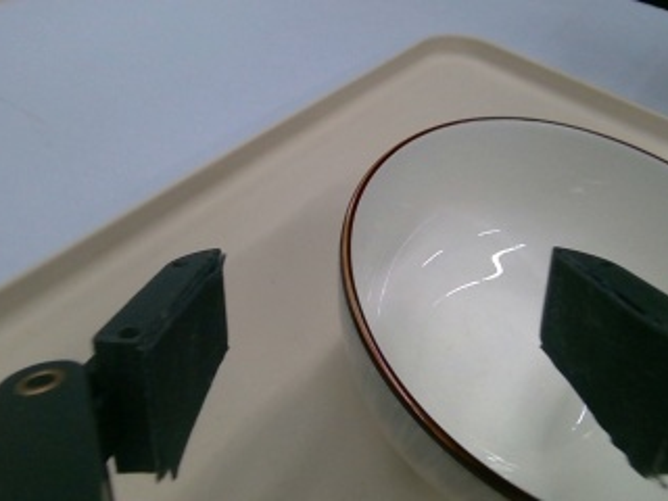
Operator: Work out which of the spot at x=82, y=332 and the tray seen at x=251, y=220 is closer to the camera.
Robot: The spot at x=82, y=332
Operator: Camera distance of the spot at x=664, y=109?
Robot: 27.7 cm
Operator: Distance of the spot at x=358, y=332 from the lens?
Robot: 9.0 cm
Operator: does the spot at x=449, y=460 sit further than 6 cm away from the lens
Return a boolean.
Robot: True
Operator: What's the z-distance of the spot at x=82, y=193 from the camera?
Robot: 19.6 cm
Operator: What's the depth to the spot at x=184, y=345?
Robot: 7.7 cm
